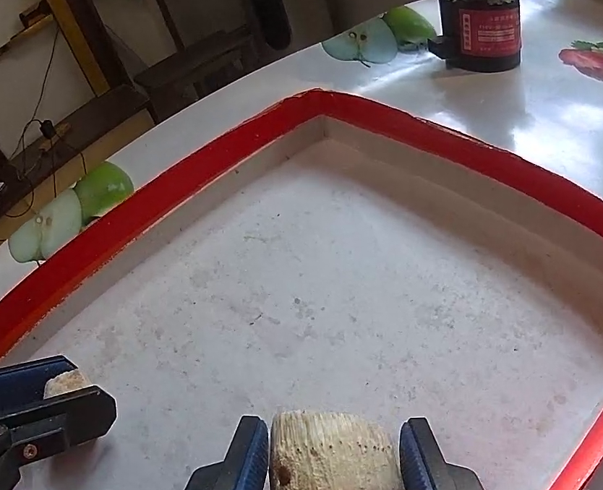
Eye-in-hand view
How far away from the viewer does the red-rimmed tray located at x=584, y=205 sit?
around 5.7 inches
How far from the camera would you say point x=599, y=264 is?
around 5.7 inches
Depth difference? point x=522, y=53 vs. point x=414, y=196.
around 3.8 inches
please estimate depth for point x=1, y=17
around 53.6 inches
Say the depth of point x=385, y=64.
around 12.0 inches
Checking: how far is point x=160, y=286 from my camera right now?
around 7.8 inches
